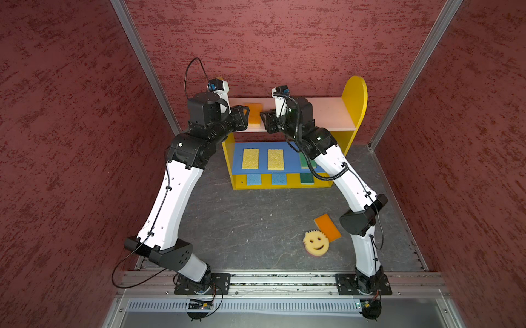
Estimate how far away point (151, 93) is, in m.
0.95
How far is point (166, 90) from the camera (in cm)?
99.5
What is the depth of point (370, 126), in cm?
117.7
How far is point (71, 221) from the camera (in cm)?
56.3
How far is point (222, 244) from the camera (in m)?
0.85
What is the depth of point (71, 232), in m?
0.56
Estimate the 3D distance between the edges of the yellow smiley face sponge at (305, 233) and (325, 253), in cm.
10.8
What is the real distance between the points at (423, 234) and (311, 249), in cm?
50.6
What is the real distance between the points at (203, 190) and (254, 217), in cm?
30.5
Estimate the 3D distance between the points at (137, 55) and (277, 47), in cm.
59.1
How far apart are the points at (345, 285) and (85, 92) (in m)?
1.10
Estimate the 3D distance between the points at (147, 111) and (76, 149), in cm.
38.9
